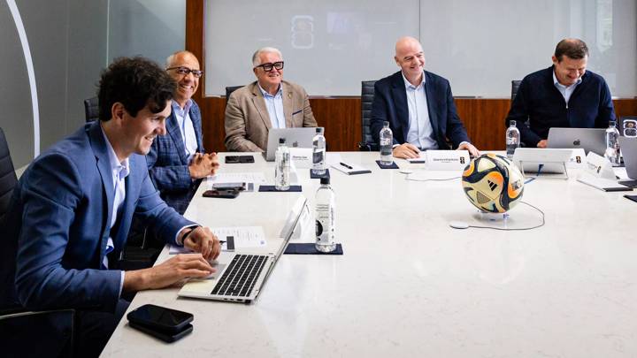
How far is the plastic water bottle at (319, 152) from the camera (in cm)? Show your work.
Edges: (318, 127), (318, 178)
Physical size across the line of sight ≈ 27.6 cm
Size in pixels = 178 - 127 = 51 px
Focal length ≈ 560 px
Depth = focal length * physical size / size in pixels = 560 * 27.6 / 51 = 303.1 cm
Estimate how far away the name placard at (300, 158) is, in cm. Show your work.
Edges: (290, 157), (312, 157)
Physical size across the line of sight ≈ 12.0 cm
Size in pixels = 312 - 290 = 22 px
Depth = focal length * physical size / size in pixels = 560 * 12.0 / 22 = 305.5 cm
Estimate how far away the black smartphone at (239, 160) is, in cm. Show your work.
Edges: (224, 159), (254, 159)
Physical size across the line of sight ≈ 17.8 cm
Size in pixels = 254 - 224 = 30 px
Depth = focal length * physical size / size in pixels = 560 * 17.8 / 30 = 332.3 cm
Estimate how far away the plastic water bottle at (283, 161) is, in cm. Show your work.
Edges: (282, 137), (282, 190)
Physical size across the line of sight ≈ 24.6 cm
Size in pixels = 190 - 137 = 53 px
Depth = focal length * physical size / size in pixels = 560 * 24.6 / 53 = 259.9 cm
